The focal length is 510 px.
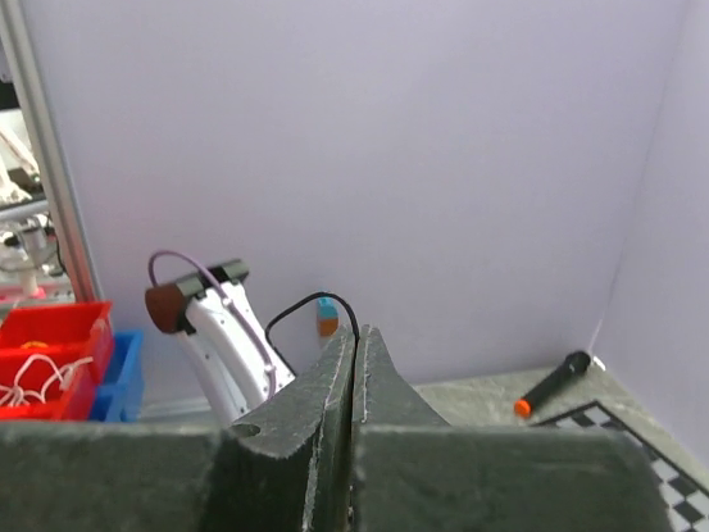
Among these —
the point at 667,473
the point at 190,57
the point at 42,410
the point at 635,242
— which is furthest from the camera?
the point at 635,242

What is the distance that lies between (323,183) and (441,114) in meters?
0.223

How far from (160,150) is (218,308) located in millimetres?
306

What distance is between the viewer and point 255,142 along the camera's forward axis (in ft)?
2.560

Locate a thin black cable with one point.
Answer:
(322, 294)

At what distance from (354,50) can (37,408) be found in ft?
2.039

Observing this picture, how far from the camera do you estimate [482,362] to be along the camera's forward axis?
3.569 ft

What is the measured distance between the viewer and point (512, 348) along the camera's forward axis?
1.086 meters

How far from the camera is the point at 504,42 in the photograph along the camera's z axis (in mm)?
791

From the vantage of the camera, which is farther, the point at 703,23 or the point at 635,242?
the point at 635,242

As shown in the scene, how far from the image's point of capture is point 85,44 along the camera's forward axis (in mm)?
678

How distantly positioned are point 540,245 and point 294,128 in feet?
1.742

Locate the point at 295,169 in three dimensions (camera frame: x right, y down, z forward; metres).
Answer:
(-0.093, -0.153, 0.811)

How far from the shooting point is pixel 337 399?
0.091 meters

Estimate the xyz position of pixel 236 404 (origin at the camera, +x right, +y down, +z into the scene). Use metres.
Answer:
(-0.149, 0.175, 0.641)

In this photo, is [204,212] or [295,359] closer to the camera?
[204,212]

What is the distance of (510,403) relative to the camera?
987mm

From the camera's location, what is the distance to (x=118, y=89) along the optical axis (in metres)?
0.709
